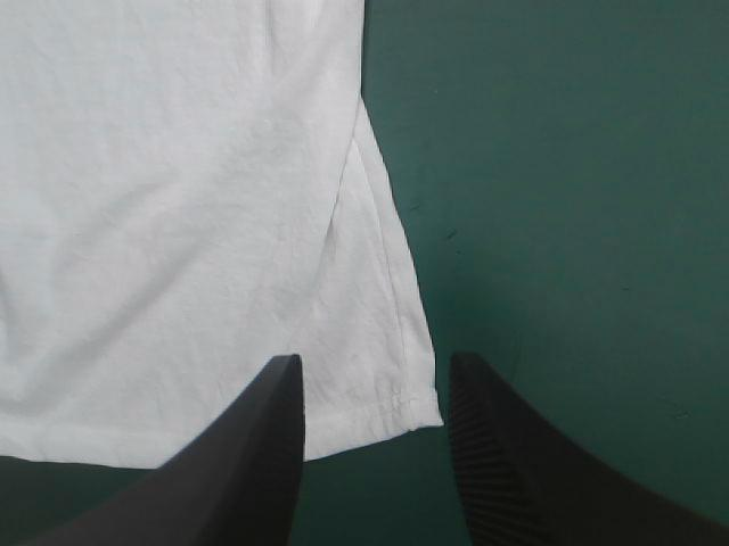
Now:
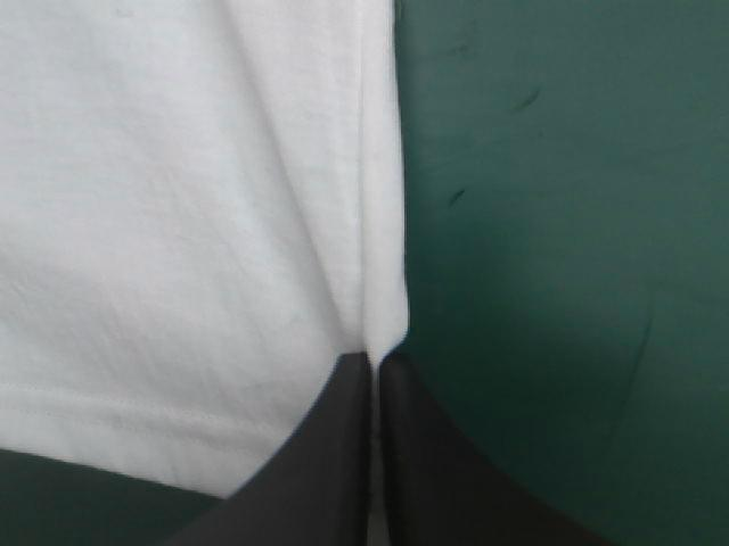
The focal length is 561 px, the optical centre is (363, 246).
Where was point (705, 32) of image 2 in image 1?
[538, 203]
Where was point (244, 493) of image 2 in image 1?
on the gripper
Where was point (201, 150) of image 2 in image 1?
[278, 266]
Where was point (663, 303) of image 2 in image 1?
[523, 342]
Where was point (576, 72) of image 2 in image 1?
[474, 223]
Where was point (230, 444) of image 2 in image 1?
hidden
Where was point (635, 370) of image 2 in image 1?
[510, 378]
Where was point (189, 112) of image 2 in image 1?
[271, 245]
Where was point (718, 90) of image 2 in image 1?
[545, 233]
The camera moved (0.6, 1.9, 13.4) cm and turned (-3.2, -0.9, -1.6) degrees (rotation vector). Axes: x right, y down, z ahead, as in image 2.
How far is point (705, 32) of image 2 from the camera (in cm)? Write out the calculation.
Same point in image 1: (538, 203)
Lens distortion: small
Corrected for the turn = (538, 203) rotated by (3.2, 0.9, 1.6) degrees = (550, 176)
Disparity in x = 550 - 705 = -155 px
Pixels from centre = 550 - 363 = 187 px
Depth = (focal length * move right - pixels from centre * move ahead) / disparity = (561 * 0.6 - 187 * 13.4) / (-155) = (336.6 - 2505.8) / (-155) = -2169.2 / (-155) = 14.0 cm
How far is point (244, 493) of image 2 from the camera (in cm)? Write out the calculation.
Same point in image 1: it moves with the camera, so can't triangulate
Estimated depth ≈ 7.1 cm
